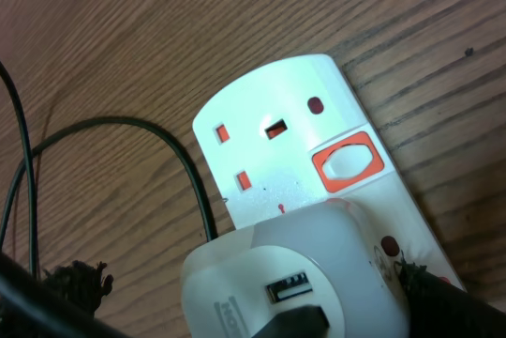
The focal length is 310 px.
Cam-frame gripper up/down to face the socket seen at column 275, row 154 ... Up
measured fingertip distance to the rounded white adapter block seen at column 279, row 268 ... 0.017 m
the socket seen at column 275, row 154 range from camera ... 0.118 m
